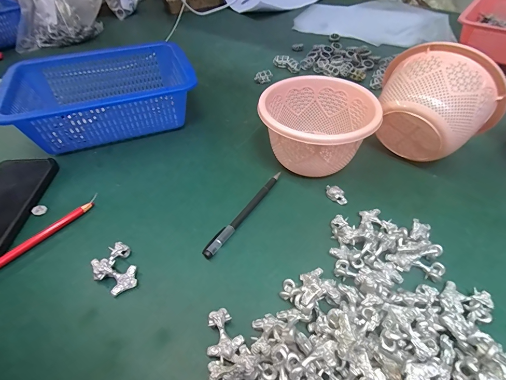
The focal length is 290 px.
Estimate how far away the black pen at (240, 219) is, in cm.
34.8
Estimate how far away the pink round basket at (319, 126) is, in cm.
39.3
